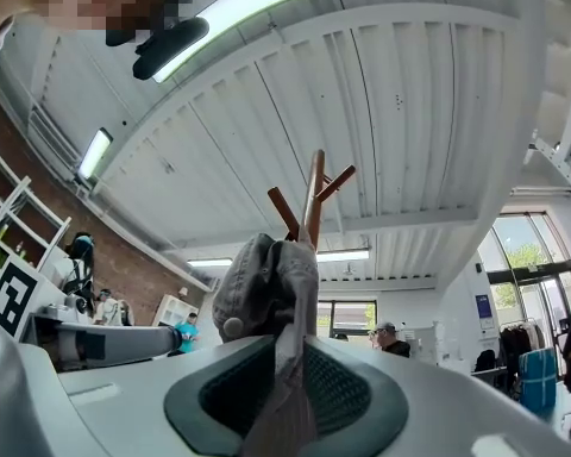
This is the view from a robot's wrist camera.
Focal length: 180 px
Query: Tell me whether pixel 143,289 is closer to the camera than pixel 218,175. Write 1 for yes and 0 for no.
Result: 0
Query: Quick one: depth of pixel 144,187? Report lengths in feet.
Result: 8.1 feet
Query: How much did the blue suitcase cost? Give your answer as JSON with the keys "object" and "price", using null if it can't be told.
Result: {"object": "blue suitcase", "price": null}
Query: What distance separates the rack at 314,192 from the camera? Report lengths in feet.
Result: 1.2 feet
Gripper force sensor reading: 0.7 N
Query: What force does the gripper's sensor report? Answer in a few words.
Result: 0.7 N
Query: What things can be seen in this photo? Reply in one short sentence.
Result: A grey cap, a wooden stand with pegs, a blue suitcase, hanging clothes, a white ladder-like frame, ceiling lights, windows and a few people are in view.
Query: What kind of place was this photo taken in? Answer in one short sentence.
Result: It was taken indoors, in a bright room with a white ribbed ceiling, a brick wall and large windows.
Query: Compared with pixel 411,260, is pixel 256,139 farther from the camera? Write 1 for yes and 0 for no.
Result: 0
